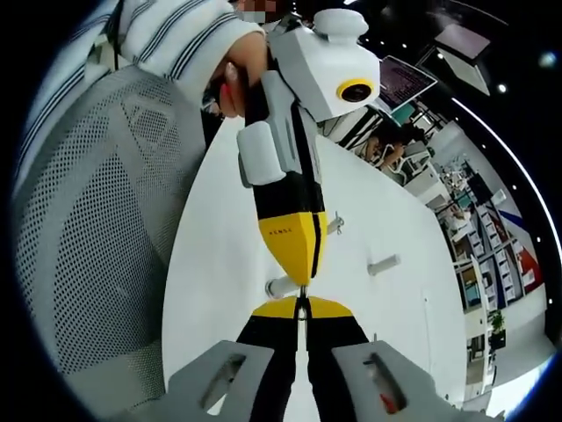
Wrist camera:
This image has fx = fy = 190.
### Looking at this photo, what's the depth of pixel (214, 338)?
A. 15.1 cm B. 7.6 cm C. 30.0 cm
A

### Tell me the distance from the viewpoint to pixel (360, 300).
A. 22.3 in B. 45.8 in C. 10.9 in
C

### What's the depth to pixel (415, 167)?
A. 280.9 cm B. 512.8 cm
A

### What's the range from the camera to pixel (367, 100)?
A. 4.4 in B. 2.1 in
A

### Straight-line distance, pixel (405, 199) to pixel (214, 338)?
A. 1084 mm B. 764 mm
B

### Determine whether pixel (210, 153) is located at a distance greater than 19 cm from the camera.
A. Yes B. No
A

